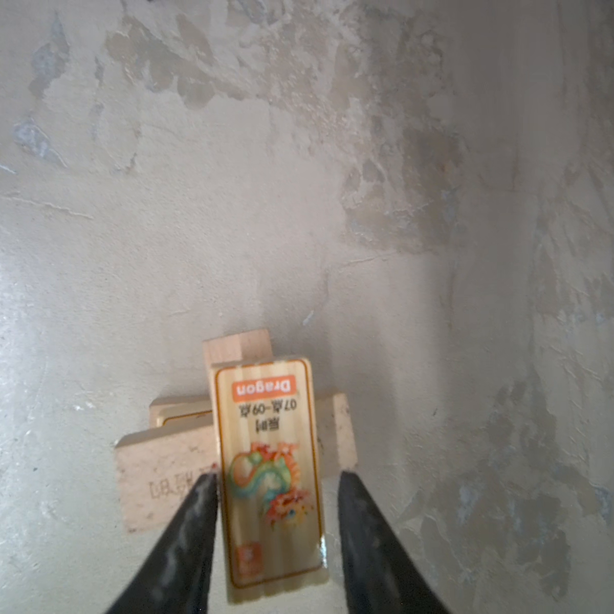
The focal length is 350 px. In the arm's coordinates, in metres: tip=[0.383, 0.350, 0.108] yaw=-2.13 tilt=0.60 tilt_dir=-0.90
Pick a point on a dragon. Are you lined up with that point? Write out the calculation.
Dragon: pixel (265, 472)
Spot straight below the gripper: (273, 497)
Offset right in the image ~ -0.003 m
Offset up in the image ~ 0.006 m
Image right, in the arm's axes = (cos(yaw), sin(yaw)) = (cos(-2.13), sin(-2.13)) = (-0.531, -0.848)
Image up, in the arm's axes = (-sin(yaw), cos(yaw)) = (0.848, -0.531)
Move = offset right * image right + offset up * image up = -0.003 * (-0.531, -0.848) + 0.006 * (0.848, -0.531) = (0.007, -0.001) m
Target = tip + move = (0.383, 0.350) + (0.007, -0.001) = (0.390, 0.349) m
Distance to move = sqrt(0.007**2 + (-0.001)**2) = 0.007 m
Lined up (within 0.02 m)? 0.007 < 0.02, so yes
